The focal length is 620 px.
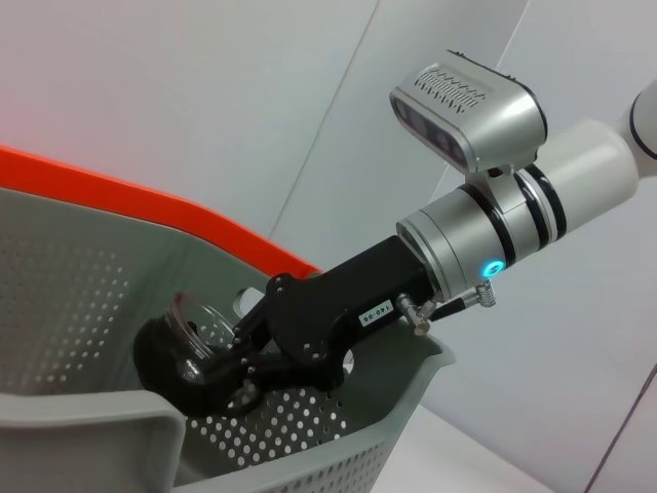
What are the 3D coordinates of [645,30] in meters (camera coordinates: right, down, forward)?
(0.433, -0.296, 0.846)

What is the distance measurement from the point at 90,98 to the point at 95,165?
52mm

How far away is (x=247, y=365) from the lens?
1.220ft

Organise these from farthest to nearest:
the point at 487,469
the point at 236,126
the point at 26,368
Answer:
the point at 487,469 > the point at 236,126 > the point at 26,368

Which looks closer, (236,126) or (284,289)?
(284,289)

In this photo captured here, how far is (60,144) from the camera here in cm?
43.4

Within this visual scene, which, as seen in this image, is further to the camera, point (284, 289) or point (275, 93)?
point (275, 93)

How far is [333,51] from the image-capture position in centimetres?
63.2

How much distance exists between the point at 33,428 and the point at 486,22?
0.877 m

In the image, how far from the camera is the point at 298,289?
372mm

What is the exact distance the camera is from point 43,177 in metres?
0.395

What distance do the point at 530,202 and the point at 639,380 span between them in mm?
604

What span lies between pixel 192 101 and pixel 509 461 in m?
0.688

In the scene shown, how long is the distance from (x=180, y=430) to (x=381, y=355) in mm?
280

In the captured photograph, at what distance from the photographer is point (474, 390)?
93.7cm

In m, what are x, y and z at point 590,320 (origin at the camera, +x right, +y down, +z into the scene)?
(0.368, 0.096, 0.863)

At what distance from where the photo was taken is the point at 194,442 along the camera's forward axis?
1.620ft

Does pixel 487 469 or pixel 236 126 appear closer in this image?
pixel 236 126

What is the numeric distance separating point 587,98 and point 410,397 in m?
0.690

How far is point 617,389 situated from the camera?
840 millimetres

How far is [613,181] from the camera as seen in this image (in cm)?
34.6

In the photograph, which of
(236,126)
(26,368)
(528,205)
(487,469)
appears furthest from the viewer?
(487,469)

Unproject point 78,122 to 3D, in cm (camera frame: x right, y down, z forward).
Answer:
(-16.9, -8.9, 43.9)
